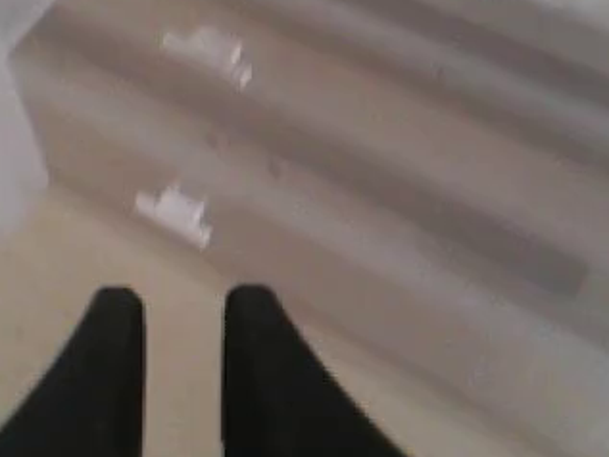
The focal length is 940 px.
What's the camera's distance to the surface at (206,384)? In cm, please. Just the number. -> 33
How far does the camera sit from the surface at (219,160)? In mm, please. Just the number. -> 365
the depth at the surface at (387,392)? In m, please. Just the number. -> 0.34
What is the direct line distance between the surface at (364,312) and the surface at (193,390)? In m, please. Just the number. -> 0.07
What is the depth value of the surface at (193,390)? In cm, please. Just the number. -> 33
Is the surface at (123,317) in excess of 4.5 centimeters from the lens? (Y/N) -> Y.
